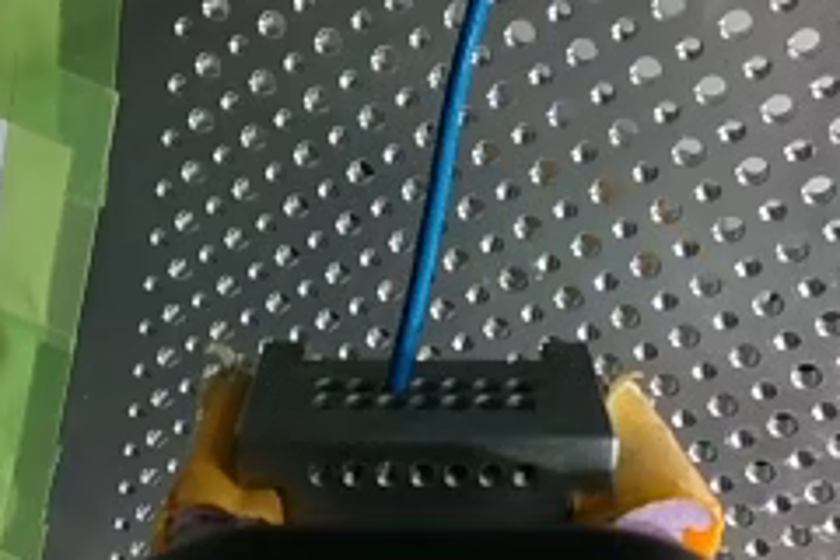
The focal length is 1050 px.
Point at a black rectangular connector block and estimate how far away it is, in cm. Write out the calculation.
Position in the image: (470, 449)
Edges: (239, 435), (610, 435)
Span in pixels = 610 − 239 = 371 px
Actual span ≈ 4.2 cm
Distance = focal length × actual span ÷ span in pixels = 1050 × 4.2 ÷ 371 = 11.9 cm
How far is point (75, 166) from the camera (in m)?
0.388
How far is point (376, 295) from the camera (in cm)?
37.6
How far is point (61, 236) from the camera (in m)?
0.402
